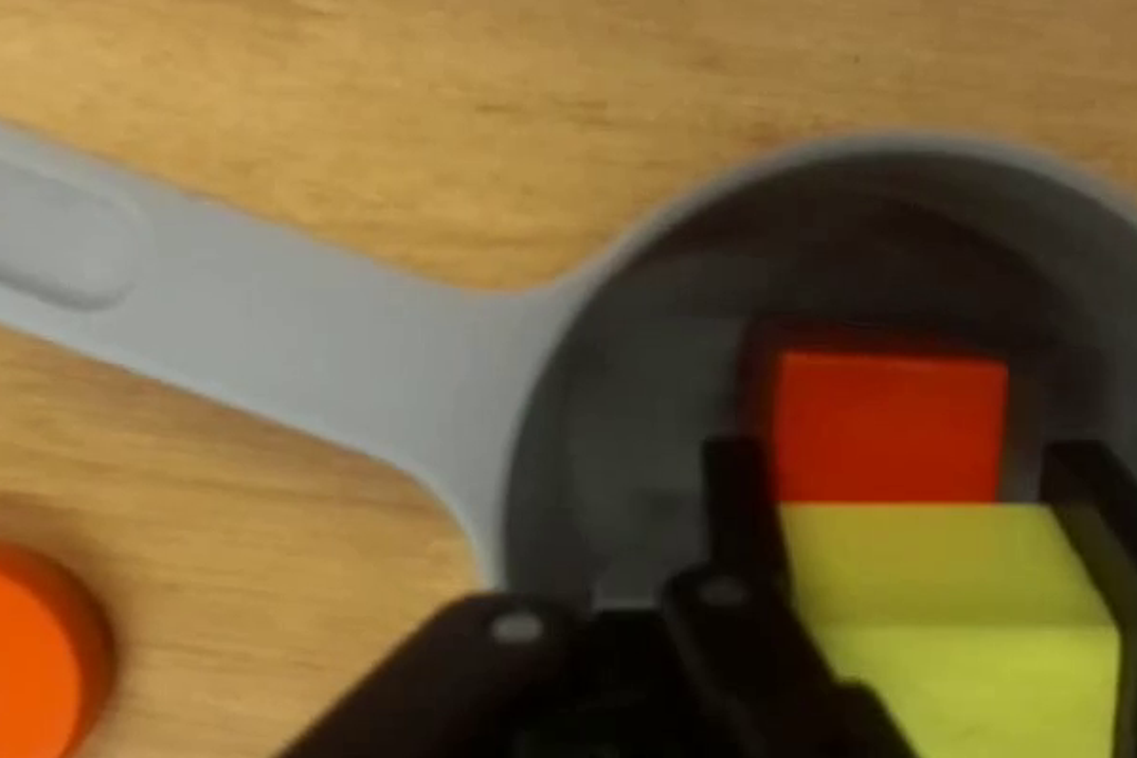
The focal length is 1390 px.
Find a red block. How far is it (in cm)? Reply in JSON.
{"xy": [889, 425], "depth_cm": 17.0}
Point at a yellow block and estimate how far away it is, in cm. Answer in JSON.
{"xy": [1007, 715], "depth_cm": 13.8}
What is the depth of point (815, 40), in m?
0.193
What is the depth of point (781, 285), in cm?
19.6
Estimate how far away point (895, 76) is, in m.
0.195
